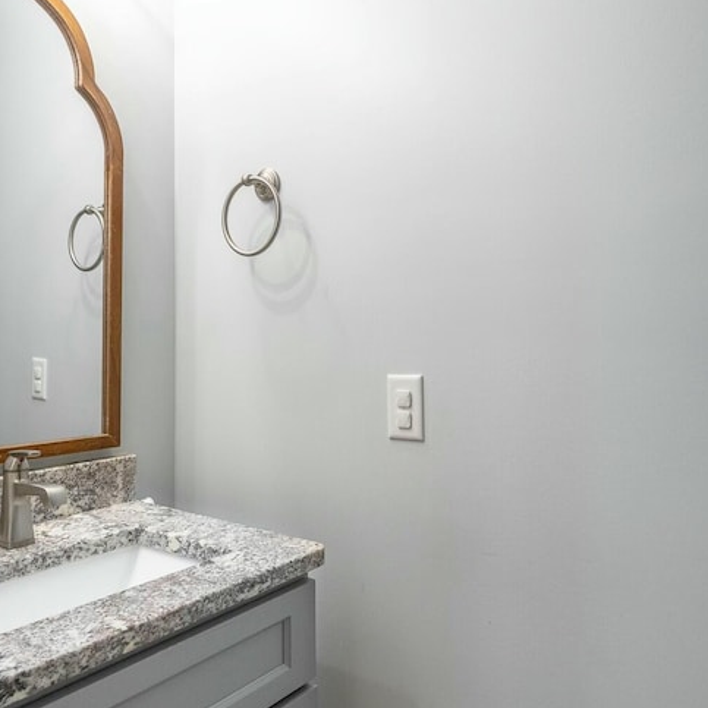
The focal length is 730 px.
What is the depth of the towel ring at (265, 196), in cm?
148.7
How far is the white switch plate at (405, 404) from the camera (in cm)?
132.4
